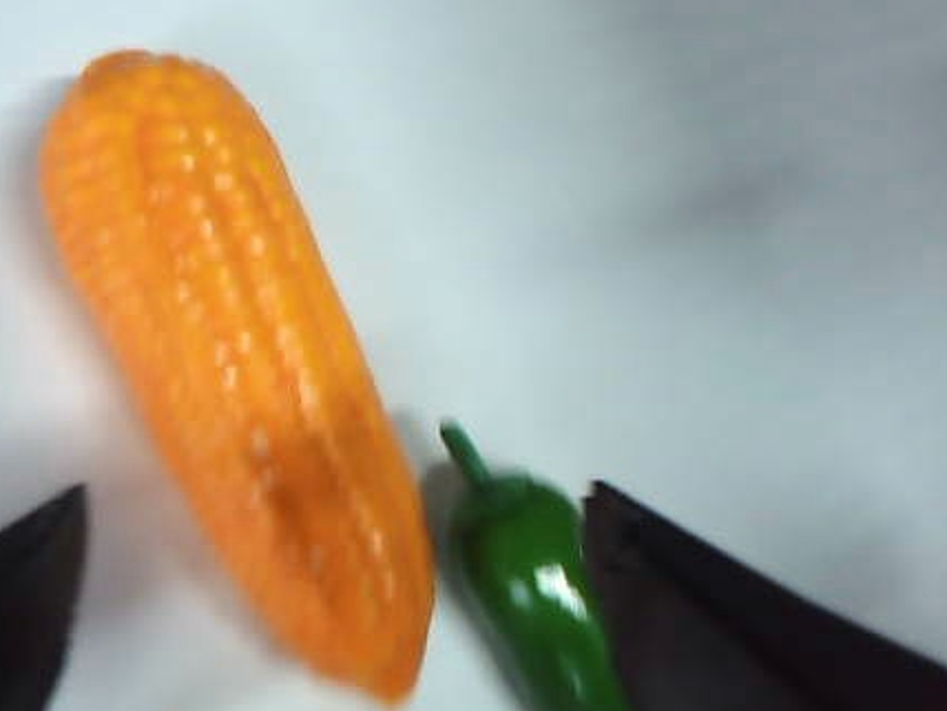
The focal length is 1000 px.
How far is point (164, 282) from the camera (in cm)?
18.8
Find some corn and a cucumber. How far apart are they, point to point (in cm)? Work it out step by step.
Corn: at (231, 448), depth ≈ 18.9 cm
Cucumber: at (552, 636), depth ≈ 20.8 cm
Difference in the image plane ≈ 7.7 cm
Depth difference = 20.8 − 18.9 = 1.9 cm
Total distance = √(difference in the image plane² + depth difference²) = √(7.7² + 1.9²) = 7.9 cm
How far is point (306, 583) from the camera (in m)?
0.191
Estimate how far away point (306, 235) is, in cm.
20.4
